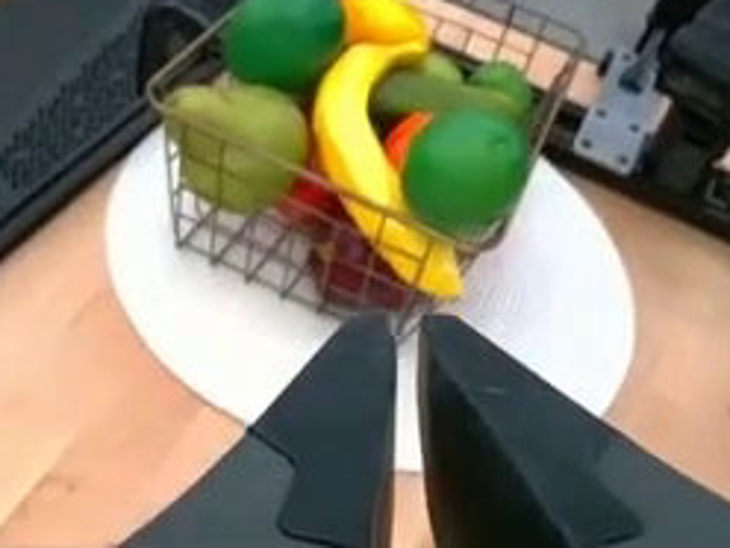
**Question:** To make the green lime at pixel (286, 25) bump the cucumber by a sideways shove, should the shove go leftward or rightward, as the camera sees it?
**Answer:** rightward

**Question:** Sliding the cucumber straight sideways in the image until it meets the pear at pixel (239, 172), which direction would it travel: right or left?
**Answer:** left

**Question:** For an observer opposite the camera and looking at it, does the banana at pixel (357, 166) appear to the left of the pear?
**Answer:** yes

